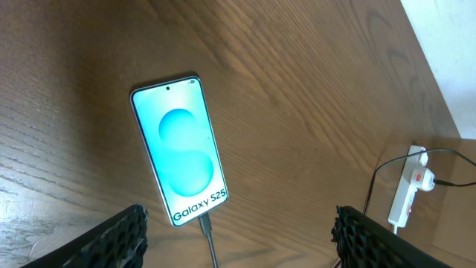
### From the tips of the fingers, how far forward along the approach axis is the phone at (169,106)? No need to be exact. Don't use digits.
One hundred forty-five millimetres.

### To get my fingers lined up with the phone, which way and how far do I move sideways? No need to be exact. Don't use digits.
Left by sixty-six millimetres.

